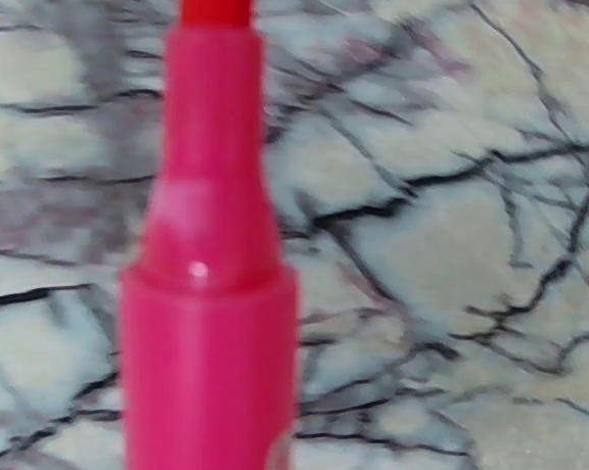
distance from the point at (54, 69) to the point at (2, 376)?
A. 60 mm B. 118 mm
B. 118 mm
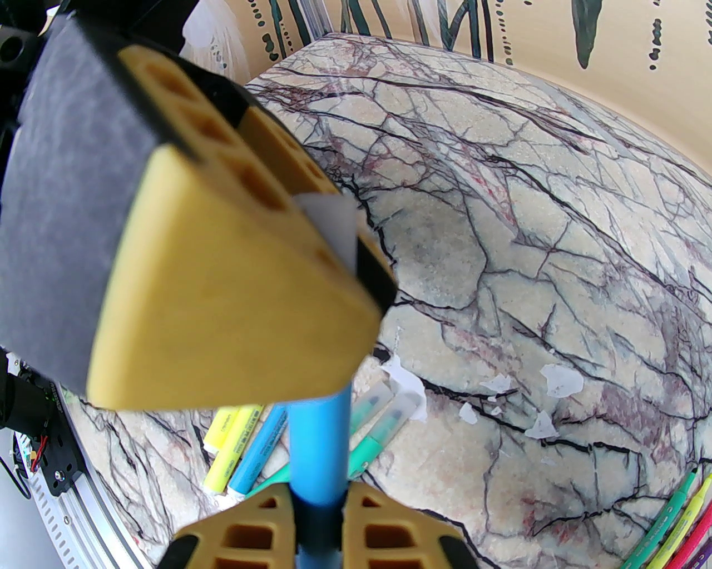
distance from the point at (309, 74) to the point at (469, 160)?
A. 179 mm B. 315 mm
B. 315 mm
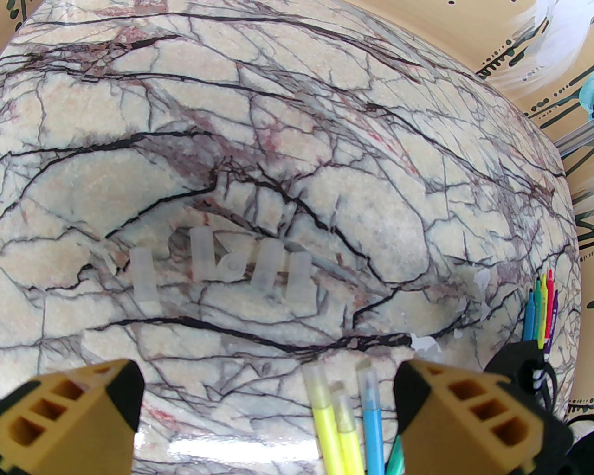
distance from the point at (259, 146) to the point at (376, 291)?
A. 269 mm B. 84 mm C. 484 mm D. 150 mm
D. 150 mm
